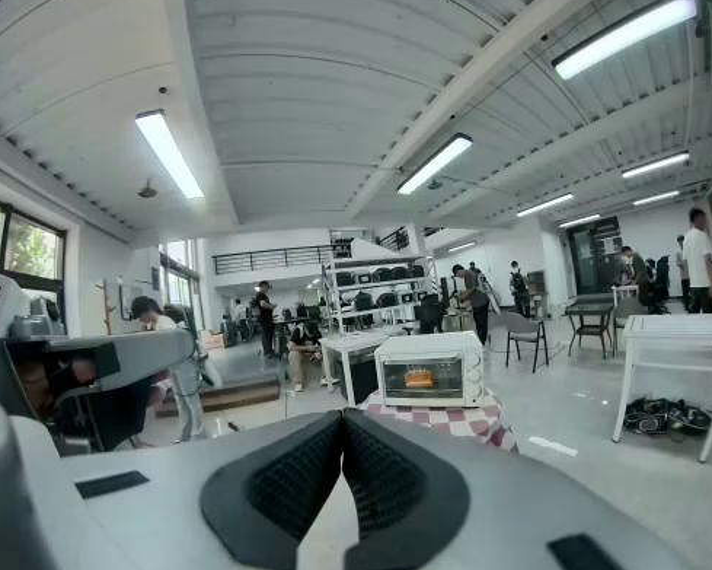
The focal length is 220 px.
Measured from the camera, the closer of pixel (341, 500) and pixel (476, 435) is pixel (476, 435).
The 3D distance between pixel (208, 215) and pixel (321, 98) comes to 8 feet.
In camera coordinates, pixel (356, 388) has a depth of 8 feet.
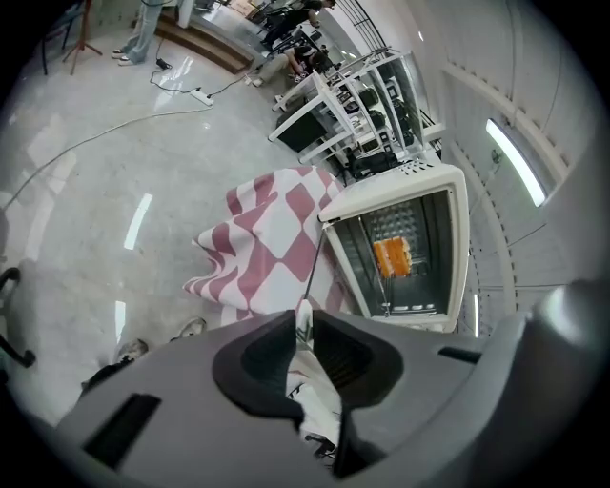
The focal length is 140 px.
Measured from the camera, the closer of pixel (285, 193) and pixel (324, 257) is pixel (285, 193).
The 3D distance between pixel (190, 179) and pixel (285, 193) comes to 3 feet.
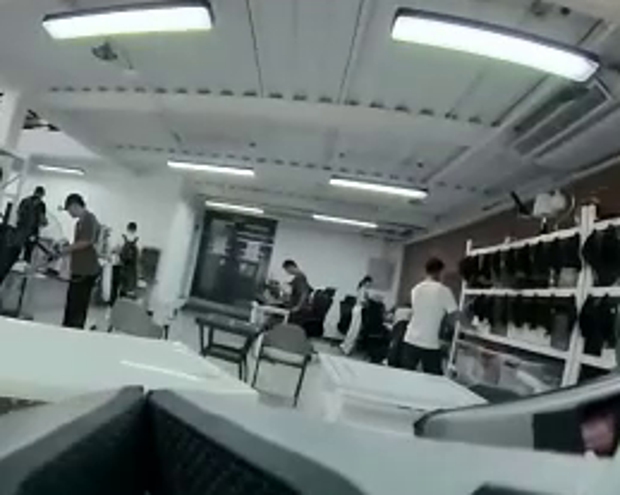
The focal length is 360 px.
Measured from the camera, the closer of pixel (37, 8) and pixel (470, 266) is pixel (37, 8).
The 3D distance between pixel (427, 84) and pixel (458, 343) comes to 9 feet.
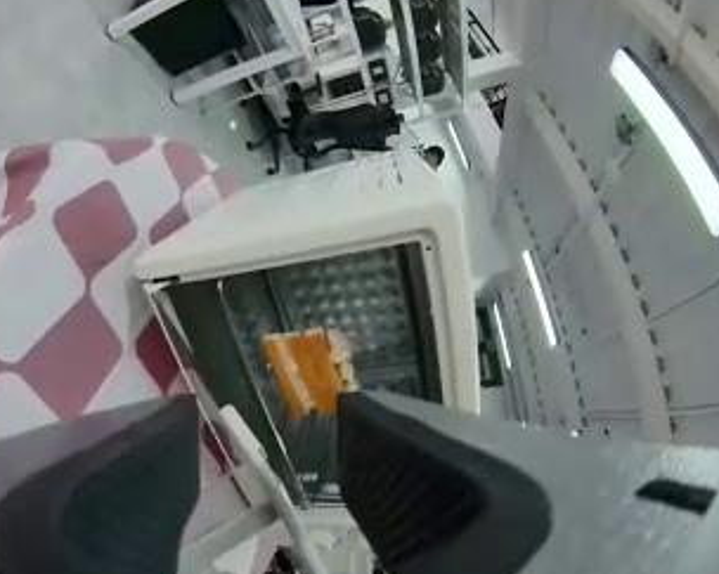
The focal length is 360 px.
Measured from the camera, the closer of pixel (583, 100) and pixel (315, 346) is pixel (315, 346).
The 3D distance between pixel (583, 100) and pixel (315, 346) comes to 12 feet.
